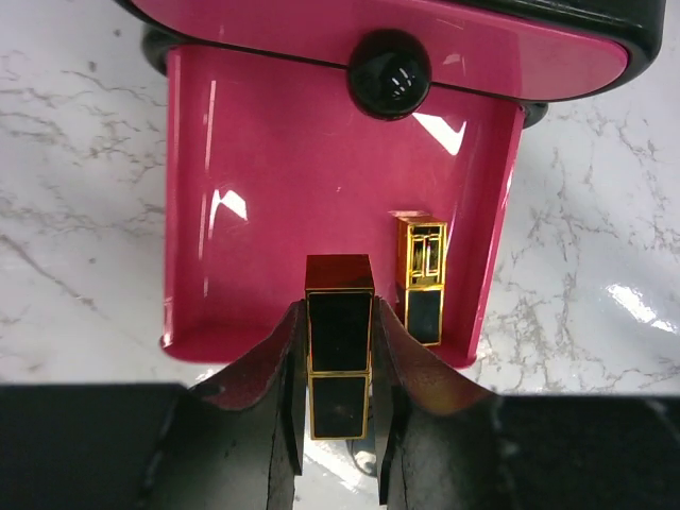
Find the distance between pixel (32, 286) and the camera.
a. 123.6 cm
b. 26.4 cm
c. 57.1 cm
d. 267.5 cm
b
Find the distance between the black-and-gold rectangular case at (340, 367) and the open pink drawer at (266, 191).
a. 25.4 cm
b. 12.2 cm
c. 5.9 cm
b
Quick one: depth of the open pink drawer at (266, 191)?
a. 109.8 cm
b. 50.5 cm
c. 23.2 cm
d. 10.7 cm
c
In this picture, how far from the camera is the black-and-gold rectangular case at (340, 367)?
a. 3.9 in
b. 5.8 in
b
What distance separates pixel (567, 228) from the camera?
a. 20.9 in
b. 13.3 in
b
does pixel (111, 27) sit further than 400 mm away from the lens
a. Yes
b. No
b
